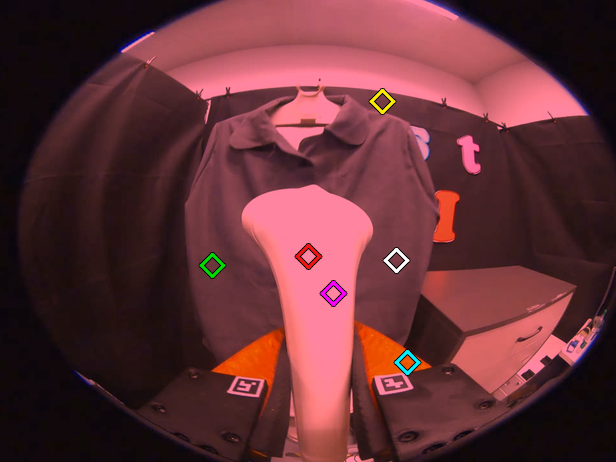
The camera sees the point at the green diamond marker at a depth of 33.6 centimetres.
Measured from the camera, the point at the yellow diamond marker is 99.1 centimetres away.
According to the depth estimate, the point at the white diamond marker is 32.7 centimetres from the camera.
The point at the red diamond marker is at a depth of 11.3 centimetres.
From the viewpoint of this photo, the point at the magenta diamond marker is 10.8 centimetres away.
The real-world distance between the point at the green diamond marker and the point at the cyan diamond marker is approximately 33.8 centimetres.
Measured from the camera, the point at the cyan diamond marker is 7.7 centimetres away.
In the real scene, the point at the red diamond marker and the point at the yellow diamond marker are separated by 135.7 centimetres, point to point.
